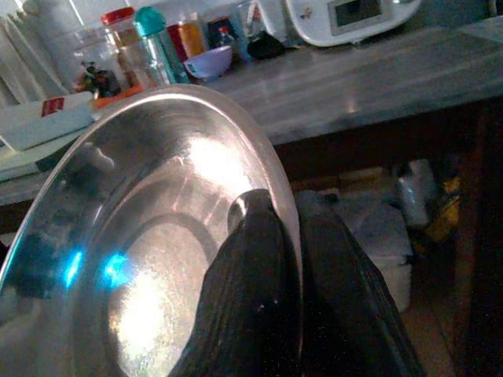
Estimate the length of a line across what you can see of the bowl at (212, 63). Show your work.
Actual span ≈ 11.9 cm
Edges: (190, 72), (231, 56)
Apparent span = √((231 − 190)² + (72 − 56)²) = 44 px
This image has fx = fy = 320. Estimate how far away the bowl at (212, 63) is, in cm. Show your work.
Depth = focal length × actual span ÷ apparent span = 320 × 11.9 ÷ 44 = 86.5 cm
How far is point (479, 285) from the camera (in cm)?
50.2
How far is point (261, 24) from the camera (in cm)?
88.4
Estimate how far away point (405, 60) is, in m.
0.46
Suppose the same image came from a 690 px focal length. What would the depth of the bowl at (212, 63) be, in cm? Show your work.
Depth = focal length × actual span ÷ apparent span = 690 × 11.9 ÷ 44 = 186.6 cm
